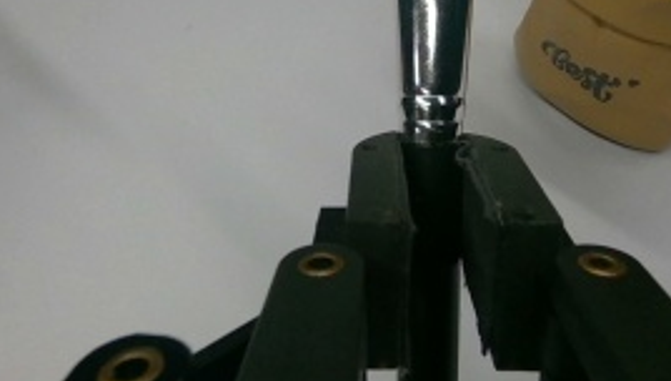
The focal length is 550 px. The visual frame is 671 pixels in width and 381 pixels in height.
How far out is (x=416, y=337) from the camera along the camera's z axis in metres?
0.086

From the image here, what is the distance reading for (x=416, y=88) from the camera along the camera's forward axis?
0.268ft

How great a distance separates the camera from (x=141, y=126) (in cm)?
25.4

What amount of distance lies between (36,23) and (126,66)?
7.6 centimetres

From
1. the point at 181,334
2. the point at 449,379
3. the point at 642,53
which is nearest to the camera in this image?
the point at 449,379

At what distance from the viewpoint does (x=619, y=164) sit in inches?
7.83

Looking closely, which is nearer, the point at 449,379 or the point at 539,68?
the point at 449,379

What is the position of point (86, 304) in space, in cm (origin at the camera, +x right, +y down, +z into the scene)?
(-9.0, 4.1, 21.1)

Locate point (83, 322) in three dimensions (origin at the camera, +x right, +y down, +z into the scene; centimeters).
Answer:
(-9.0, 4.7, 20.8)

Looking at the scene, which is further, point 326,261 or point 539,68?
point 539,68

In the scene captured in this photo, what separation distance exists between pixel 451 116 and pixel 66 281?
0.611 feet

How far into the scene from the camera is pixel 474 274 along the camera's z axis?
7.9 cm

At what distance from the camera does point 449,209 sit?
8.5 centimetres

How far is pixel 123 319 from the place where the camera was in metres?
0.205

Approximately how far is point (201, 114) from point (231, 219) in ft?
0.197

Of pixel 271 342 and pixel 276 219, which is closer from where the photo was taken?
pixel 271 342

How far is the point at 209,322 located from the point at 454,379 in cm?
12.8

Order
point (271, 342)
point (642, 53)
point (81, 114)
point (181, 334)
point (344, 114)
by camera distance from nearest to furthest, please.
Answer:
point (271, 342) → point (642, 53) → point (181, 334) → point (344, 114) → point (81, 114)

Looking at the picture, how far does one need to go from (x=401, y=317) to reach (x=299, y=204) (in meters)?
0.147

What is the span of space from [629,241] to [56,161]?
238 millimetres

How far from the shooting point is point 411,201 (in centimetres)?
8.5

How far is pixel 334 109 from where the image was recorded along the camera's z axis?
0.239 m

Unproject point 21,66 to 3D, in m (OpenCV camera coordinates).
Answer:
(-0.162, -0.065, 0.292)
